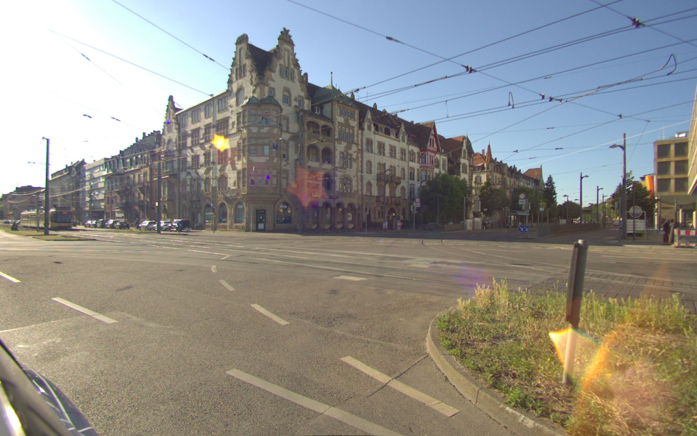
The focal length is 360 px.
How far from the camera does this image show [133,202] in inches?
2897

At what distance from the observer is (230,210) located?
47950 mm

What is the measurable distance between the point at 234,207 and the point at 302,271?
38.7 metres

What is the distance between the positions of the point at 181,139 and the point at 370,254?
169ft

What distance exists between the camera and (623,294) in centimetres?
740

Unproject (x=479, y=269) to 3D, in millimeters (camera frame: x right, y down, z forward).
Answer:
(4379, 1626, 11642)

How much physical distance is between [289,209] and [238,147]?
10.2 metres

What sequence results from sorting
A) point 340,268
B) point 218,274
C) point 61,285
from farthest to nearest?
point 340,268, point 218,274, point 61,285

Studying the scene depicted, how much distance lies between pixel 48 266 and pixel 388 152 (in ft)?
185

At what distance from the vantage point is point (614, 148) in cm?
3210

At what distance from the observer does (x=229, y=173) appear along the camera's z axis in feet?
158

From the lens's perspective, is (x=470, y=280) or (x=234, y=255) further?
(x=234, y=255)

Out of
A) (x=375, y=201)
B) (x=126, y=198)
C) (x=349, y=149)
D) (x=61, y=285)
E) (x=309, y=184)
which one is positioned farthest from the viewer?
(x=126, y=198)

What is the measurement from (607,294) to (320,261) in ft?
29.6

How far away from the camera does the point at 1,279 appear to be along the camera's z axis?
377 inches

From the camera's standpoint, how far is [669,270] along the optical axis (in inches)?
447

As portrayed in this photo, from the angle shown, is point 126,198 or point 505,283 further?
point 126,198

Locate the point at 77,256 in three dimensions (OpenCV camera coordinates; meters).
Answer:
(-11.42, 1.65, 15.59)

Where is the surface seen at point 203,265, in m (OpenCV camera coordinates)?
(-4.69, 1.60, 12.14)

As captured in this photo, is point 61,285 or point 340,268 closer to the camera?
point 61,285

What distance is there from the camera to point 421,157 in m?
72.4

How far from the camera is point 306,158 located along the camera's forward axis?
4967 cm

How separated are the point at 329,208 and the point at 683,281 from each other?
4231 centimetres
